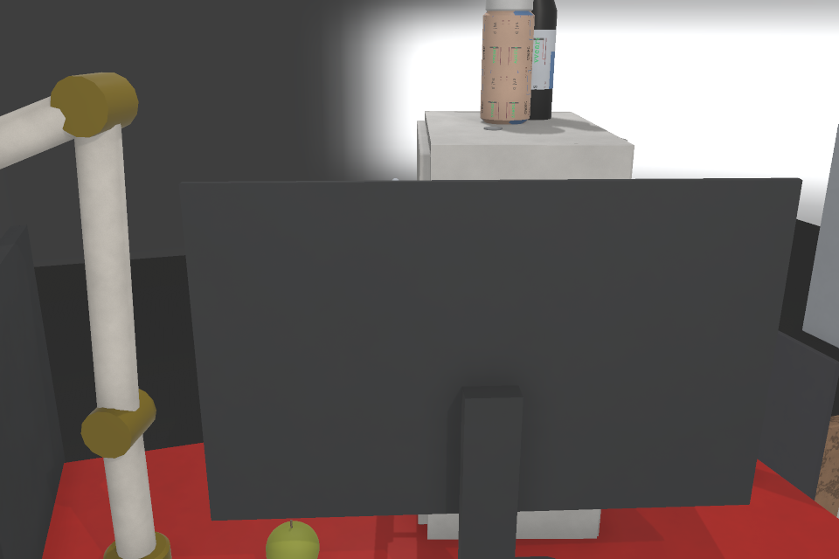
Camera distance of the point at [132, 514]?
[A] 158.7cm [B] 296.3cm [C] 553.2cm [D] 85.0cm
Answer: D
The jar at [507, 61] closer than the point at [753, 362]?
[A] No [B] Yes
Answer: A
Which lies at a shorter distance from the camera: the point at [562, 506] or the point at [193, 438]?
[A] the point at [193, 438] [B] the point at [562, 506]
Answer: B
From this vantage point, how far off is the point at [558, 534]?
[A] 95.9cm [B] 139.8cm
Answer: A
